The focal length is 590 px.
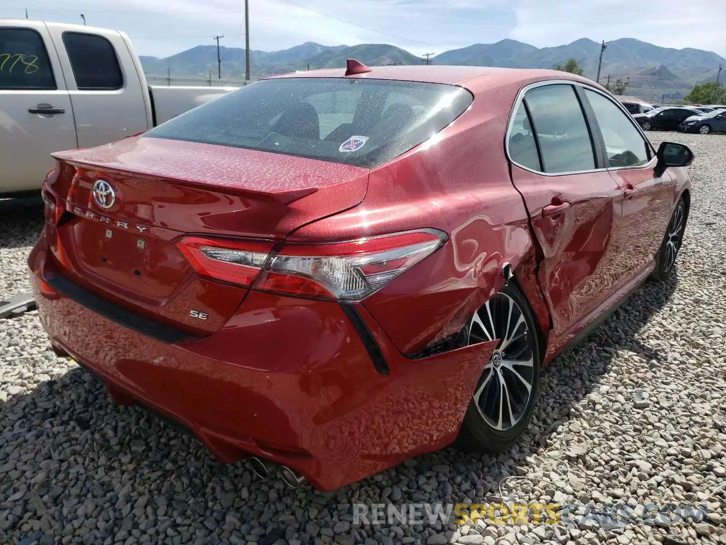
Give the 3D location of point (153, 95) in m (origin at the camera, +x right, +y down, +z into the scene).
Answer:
(-2.25, -1.90, 6.30)

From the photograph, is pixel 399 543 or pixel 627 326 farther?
pixel 627 326

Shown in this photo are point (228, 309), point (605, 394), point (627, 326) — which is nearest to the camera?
point (228, 309)

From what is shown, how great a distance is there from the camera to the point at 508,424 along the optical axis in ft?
8.23

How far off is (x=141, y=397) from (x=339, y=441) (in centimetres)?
72

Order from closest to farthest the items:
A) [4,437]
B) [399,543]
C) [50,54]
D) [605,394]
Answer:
[399,543]
[4,437]
[605,394]
[50,54]

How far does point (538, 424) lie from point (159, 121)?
17.2 feet

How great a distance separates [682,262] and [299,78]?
4.42m

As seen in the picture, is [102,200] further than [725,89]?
No

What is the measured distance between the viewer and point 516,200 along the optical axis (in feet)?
7.56

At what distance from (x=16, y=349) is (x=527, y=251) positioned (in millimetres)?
2755

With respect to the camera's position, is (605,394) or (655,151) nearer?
(605,394)

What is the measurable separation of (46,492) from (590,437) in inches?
91.6

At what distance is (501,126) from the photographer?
241 centimetres

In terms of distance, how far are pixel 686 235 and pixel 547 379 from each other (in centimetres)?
457

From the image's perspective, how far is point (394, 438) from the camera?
1.86 m

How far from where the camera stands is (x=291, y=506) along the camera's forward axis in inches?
86.3

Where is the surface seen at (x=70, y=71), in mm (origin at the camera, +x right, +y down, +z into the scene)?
(-2812, -1926, 5641)

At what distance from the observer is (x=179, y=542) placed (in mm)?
2023

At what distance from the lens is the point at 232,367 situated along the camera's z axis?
5.50 feet

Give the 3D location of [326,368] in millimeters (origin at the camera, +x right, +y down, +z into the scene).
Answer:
(-101, 265, 1628)

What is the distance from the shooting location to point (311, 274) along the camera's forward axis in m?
1.63

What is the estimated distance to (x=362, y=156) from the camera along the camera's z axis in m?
2.01
